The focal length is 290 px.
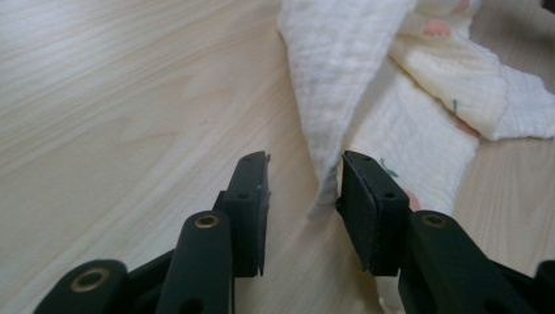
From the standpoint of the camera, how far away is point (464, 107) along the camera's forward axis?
0.176 m

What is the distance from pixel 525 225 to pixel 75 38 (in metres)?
0.261

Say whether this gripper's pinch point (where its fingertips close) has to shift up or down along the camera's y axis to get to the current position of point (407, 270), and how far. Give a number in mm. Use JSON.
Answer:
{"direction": "down", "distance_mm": 21}

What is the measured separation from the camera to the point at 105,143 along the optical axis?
0.403 ft

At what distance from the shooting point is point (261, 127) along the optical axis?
0.479 feet

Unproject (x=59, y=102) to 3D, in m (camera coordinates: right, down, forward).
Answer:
(-0.099, -0.025, 0.127)

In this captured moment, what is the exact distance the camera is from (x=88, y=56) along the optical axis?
0.144 m

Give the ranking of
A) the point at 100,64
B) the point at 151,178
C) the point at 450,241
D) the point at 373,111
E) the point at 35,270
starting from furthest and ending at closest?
the point at 373,111, the point at 100,64, the point at 151,178, the point at 35,270, the point at 450,241

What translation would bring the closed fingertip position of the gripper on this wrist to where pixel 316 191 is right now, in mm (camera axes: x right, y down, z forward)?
(8, 9, 19)

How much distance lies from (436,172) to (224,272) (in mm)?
143

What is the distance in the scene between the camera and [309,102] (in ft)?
0.475

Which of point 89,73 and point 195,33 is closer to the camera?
point 89,73

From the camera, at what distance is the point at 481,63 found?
183 millimetres

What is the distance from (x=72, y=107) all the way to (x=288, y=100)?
10.5 centimetres

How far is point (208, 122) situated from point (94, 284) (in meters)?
0.098

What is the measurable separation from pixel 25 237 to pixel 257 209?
0.290 feet

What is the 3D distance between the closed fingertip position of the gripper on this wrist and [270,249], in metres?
0.033

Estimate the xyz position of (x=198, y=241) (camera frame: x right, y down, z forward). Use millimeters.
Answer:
(-17, 18, 61)

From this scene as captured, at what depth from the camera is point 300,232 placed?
123mm

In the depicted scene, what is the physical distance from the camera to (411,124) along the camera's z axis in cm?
16.9

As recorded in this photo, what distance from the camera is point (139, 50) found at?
0.504 feet

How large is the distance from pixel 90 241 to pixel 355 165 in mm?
98

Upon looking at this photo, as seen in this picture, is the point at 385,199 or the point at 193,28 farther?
the point at 193,28

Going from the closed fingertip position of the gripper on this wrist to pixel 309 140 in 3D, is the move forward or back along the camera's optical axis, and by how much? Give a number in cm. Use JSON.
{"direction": "forward", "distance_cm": 2.4}

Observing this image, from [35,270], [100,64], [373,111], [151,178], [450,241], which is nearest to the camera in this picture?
[450,241]

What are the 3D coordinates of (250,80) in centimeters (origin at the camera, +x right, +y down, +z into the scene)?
(-1.5, -4.4, 16.1)

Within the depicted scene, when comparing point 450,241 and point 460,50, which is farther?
point 460,50
